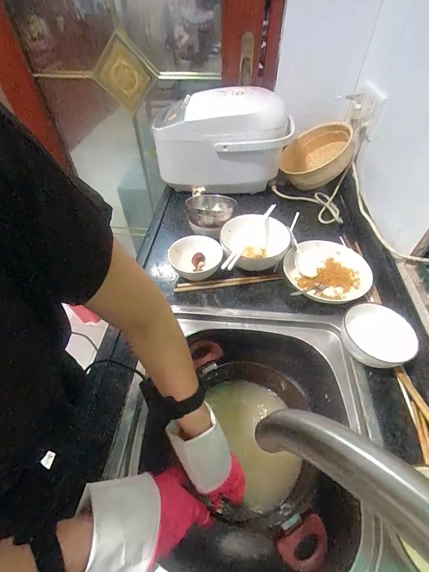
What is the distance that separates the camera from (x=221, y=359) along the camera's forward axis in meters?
0.542

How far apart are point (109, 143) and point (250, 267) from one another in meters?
1.131

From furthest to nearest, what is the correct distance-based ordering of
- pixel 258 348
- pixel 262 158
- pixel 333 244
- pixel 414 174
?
pixel 414 174
pixel 262 158
pixel 333 244
pixel 258 348

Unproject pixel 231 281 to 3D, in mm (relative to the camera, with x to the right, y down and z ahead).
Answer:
(35, -9, 588)

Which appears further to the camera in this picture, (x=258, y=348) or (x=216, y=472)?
(x=258, y=348)

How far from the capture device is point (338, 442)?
13.3cm

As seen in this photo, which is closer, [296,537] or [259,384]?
[296,537]

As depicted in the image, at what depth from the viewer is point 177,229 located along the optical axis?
73.0 centimetres

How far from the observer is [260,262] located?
22.17 inches

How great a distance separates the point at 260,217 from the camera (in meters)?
0.615

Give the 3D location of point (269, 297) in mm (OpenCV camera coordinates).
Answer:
(111, 23, 566)

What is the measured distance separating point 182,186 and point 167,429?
0.612 m

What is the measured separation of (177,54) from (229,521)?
1.249 metres

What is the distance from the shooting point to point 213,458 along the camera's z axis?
0.386 meters

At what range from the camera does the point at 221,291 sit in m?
0.578

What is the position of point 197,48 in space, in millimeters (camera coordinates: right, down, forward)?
(-54, -749, 881)

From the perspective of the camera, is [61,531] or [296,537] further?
[296,537]

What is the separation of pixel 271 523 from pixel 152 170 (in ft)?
4.234

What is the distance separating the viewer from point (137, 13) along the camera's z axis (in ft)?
2.614

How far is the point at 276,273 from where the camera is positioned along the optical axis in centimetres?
59.9

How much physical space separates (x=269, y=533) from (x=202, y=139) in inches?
29.73

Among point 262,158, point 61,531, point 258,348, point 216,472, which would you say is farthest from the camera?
point 262,158

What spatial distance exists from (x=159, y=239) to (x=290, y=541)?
610 millimetres
